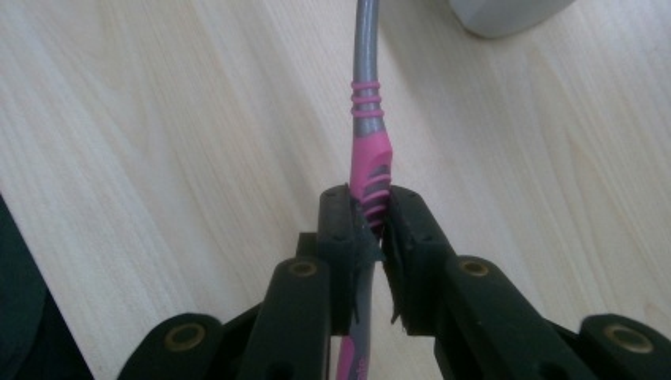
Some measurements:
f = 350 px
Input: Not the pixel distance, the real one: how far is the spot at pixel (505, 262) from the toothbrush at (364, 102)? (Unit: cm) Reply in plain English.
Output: Measured in 3D, the distance from the spot at pixel (505, 262) to the toothbrush at (364, 102) is 12.9 cm.
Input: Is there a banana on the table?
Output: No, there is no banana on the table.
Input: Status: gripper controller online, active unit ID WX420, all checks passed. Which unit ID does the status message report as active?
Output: The active unit ID is WX420.
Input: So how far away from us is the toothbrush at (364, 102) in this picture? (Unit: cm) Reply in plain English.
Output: In camera coordinates, the toothbrush at (364, 102) has a depth of 9.1 cm.
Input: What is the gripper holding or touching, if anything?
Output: The gripper is holding a pink and grey toothbrush by its handle.
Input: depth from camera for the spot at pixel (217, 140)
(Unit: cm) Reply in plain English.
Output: The spot at pixel (217, 140) lies at roughly 16.1 cm from the camera.
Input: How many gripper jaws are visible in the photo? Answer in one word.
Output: Two
